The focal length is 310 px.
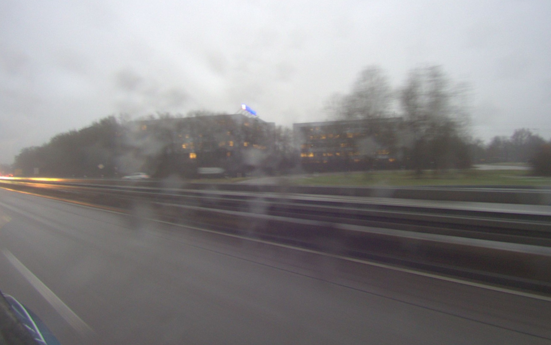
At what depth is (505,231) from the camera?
4519 millimetres

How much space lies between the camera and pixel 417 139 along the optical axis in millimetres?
34164

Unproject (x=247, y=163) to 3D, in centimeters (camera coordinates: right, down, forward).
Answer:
(-622, -187, 6789)

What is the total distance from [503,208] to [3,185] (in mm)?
53918

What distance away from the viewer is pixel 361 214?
6.07m

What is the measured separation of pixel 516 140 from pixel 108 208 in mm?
88802

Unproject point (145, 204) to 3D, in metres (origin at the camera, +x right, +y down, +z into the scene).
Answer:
(-5.91, 1.43, 14.08)

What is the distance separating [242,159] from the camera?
67.0m

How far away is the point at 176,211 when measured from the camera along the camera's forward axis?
11886 mm

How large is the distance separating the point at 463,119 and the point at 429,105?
4.37m

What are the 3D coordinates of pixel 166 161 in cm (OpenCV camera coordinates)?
(-2323, -219, 6573)

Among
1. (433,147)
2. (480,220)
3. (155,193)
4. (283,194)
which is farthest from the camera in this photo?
(433,147)

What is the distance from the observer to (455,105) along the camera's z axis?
3444 cm

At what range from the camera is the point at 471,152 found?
33.9 meters

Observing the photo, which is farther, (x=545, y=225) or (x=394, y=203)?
(x=394, y=203)

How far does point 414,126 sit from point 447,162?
9.38 metres

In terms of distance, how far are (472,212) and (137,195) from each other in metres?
11.3

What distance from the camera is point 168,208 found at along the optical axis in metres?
13.1

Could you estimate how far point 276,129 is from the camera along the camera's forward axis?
78285 millimetres

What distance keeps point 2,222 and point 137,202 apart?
520 cm

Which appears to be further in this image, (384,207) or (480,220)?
(384,207)

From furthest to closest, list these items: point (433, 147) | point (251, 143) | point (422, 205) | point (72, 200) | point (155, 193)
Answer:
1. point (251, 143)
2. point (433, 147)
3. point (72, 200)
4. point (155, 193)
5. point (422, 205)

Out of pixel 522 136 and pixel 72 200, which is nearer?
pixel 72 200
